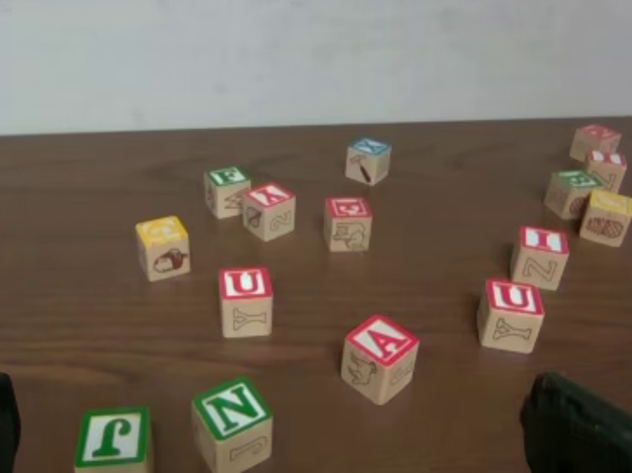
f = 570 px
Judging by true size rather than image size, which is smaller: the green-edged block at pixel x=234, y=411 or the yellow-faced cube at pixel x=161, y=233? green-edged block
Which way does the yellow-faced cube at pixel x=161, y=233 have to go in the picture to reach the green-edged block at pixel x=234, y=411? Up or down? down
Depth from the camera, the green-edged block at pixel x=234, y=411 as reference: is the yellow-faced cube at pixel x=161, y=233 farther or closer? farther
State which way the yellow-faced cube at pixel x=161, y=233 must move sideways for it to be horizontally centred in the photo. right
